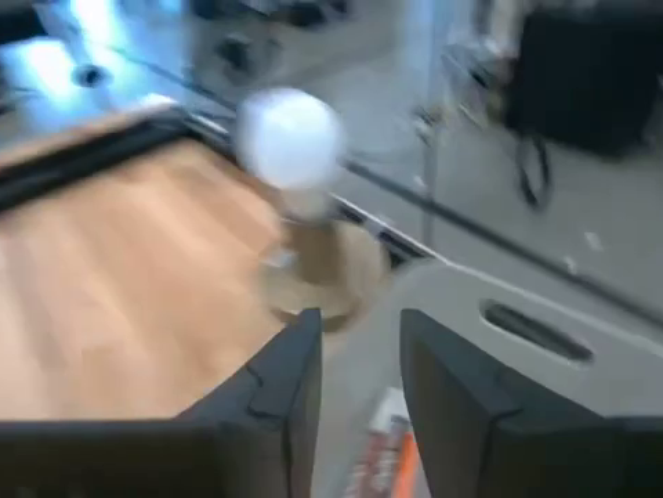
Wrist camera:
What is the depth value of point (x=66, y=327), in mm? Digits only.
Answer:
335
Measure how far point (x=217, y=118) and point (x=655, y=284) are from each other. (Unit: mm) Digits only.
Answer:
1589
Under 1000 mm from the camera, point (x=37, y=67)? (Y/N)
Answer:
N
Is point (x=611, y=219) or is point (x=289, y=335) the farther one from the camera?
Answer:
point (x=611, y=219)
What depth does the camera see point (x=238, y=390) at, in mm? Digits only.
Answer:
65
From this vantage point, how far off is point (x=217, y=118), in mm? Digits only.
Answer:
570
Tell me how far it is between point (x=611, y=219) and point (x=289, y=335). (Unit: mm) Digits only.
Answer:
2036
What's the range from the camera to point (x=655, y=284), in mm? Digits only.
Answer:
1525
